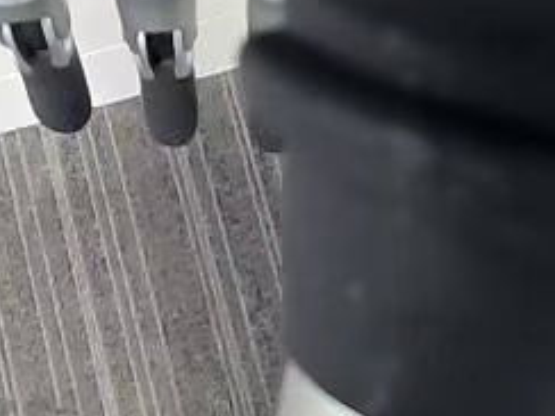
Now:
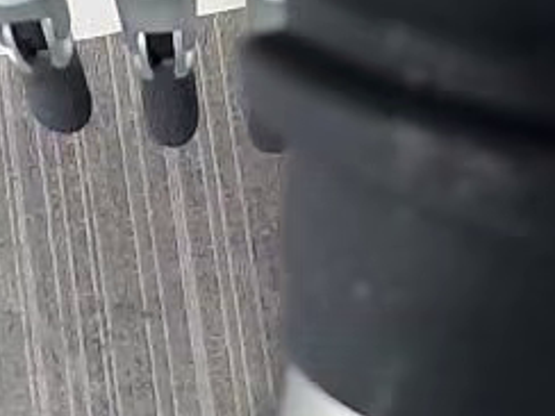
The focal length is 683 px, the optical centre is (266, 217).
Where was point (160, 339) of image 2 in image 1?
out of view
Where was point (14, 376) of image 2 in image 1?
out of view
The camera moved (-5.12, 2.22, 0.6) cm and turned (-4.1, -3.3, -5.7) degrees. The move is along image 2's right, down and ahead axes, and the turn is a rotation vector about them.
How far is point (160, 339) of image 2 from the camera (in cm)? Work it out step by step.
Same point in image 1: out of view, so can't triangulate
Estimated depth ≈ 60.4 cm
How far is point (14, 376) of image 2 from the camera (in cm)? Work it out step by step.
Same point in image 1: out of view, so can't triangulate
Estimated depth ≈ 61.0 cm
